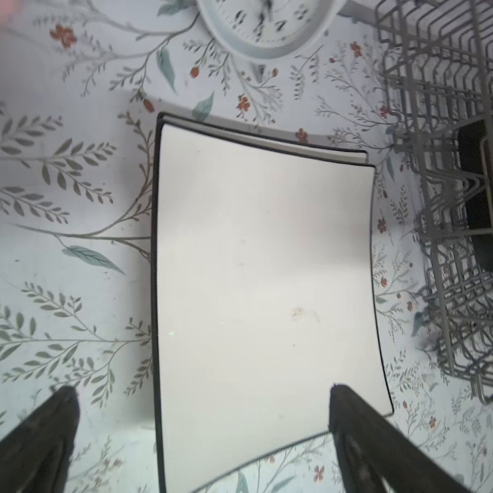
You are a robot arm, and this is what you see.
If I nudge the white alarm clock at [262, 29] horizontally to increase its separation from the gripper, does it move left or right? Answer in JSON.
Answer:
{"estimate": "right"}
Would a sideways shift to the camera's right take the gripper away from or toward the white alarm clock at [262, 29]? Answer in JSON.
Answer:
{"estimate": "toward"}
